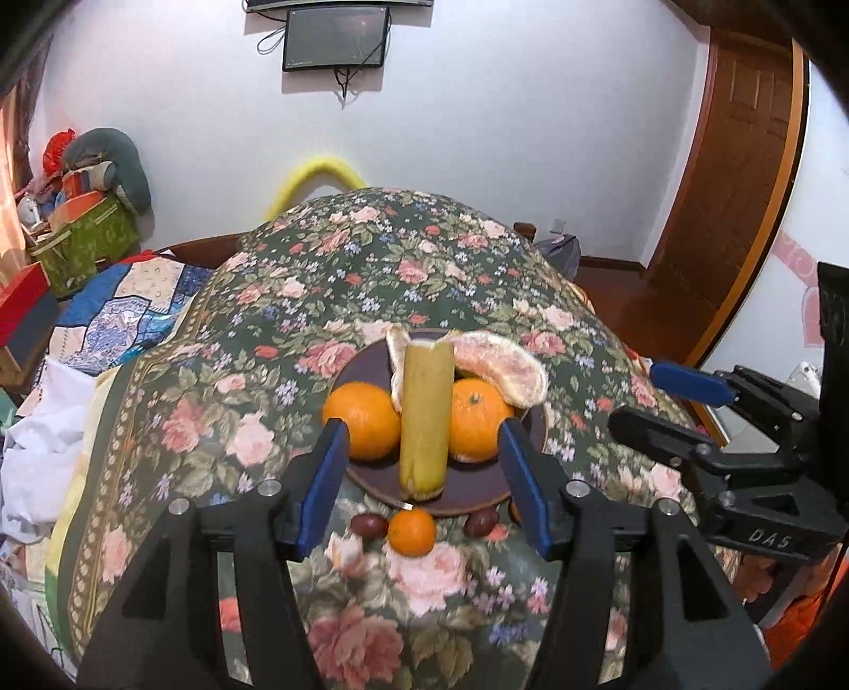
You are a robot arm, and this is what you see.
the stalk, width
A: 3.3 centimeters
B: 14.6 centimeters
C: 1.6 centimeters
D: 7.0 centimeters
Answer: A
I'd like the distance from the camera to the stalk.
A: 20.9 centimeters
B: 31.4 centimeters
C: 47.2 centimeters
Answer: A
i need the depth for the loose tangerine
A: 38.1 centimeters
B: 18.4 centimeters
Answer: B
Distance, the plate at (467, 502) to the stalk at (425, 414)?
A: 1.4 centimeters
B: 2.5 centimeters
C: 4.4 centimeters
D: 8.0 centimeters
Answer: D
